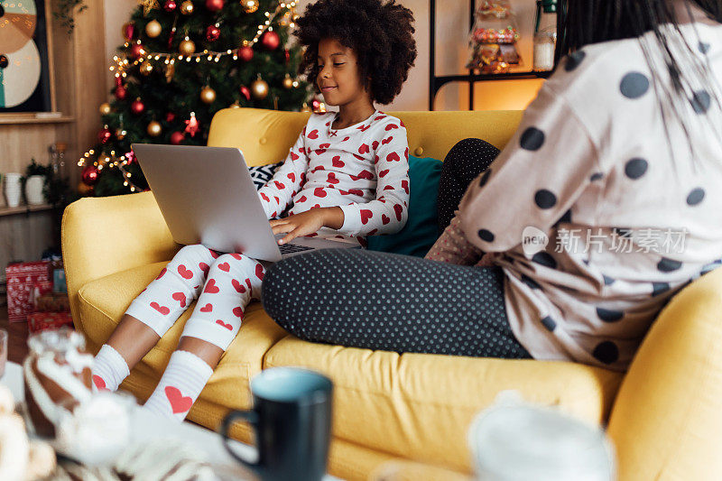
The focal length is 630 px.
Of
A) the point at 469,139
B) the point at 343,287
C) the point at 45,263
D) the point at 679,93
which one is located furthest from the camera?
the point at 45,263

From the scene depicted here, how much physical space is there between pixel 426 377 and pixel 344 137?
936mm

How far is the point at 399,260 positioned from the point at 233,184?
0.37 metres

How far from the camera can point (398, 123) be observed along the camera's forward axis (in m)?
1.70

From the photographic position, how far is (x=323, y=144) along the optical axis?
1765 millimetres

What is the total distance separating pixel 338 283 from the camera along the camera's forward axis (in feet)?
3.31

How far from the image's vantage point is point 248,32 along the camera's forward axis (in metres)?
2.64

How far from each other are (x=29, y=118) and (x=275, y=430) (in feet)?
9.38

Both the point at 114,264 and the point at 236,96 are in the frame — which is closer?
the point at 114,264

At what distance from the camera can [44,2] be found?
283cm

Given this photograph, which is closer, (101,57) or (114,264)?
(114,264)

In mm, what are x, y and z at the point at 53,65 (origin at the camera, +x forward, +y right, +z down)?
(2973, -1443, -822)

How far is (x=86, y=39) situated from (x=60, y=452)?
2.78 metres

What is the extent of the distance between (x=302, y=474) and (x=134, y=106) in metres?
2.48

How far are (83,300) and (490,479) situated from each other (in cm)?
128

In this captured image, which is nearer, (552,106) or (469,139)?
(552,106)

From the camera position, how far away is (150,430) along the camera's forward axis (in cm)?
65

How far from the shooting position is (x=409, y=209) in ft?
5.29

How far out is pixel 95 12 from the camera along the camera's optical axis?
9.64ft

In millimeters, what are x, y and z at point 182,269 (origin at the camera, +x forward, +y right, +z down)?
(1326, -373, 60)

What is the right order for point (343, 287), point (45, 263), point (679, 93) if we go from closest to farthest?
point (679, 93), point (343, 287), point (45, 263)

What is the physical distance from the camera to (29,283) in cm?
254

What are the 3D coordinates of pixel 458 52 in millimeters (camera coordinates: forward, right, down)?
(3369, 521, -999)
